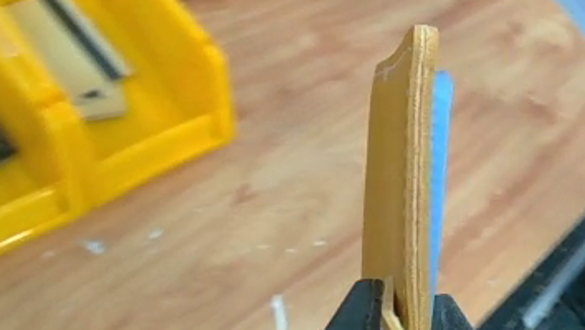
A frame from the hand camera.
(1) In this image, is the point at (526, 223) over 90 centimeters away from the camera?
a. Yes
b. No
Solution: b
